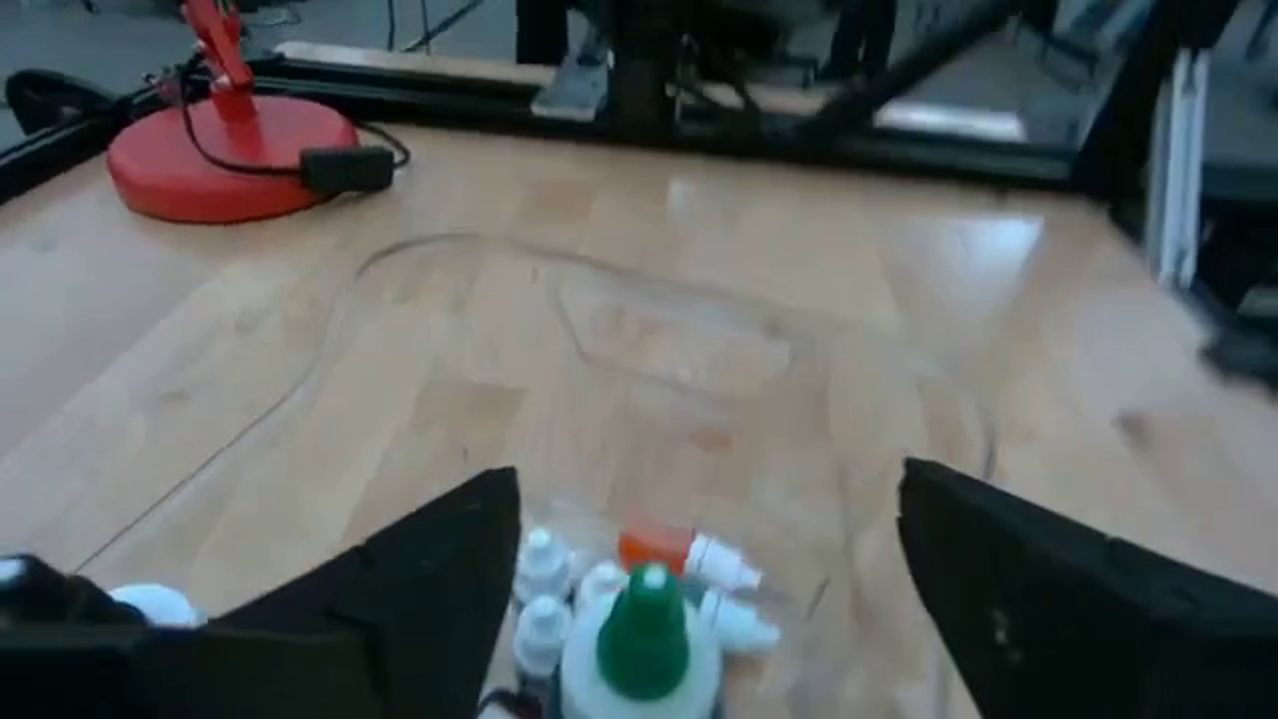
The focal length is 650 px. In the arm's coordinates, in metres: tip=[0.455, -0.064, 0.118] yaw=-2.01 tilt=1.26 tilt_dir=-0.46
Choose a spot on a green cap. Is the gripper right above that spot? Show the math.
Green cap: at (645, 624)
Spot straight below the gripper: (663, 680)
Error right in the image ≈ -0.006 m
Error up in the image ≈ 0.007 m
Image right, in the arm's axes = (cos(yaw), sin(yaw)) = (cos(-2.01), sin(-2.01)) = (-0.425, -0.905)
Image up, in the arm's axes = (-sin(yaw), cos(yaw)) = (0.905, -0.425)
Move = error right * image right + error up * image up = -0.006 * (-0.425, -0.905) + 0.007 * (0.905, -0.425) = (0.009, 0.002) m
New position = tip + move = (0.455, -0.064) + (0.009, 0.002) = (0.464, -0.062) m
Length of the move = sqrt(0.009^2 + 0.002^2) = 0.009 m
Lined up (within 0.02 m)? 0.009 < 0.02, so yes
